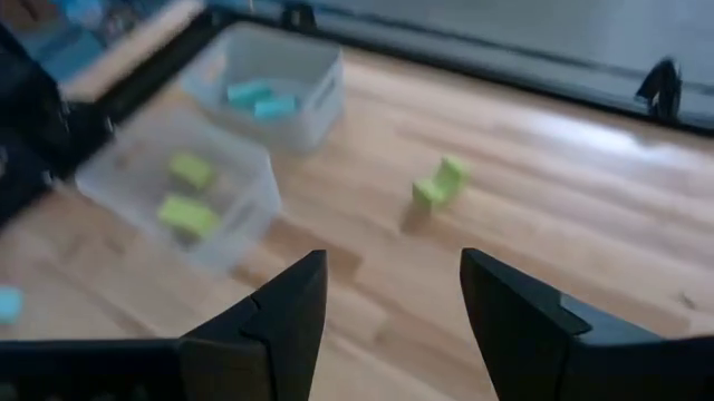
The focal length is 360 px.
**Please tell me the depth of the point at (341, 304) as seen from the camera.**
380 millimeters

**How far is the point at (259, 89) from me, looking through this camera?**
536 millimeters

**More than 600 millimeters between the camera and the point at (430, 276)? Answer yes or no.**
no

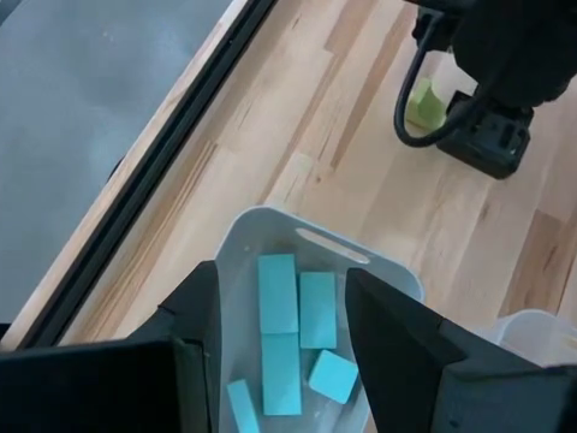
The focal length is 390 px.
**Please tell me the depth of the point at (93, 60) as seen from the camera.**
1412 millimeters

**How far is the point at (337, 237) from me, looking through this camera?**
268 millimeters

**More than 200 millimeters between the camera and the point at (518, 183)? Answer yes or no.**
yes

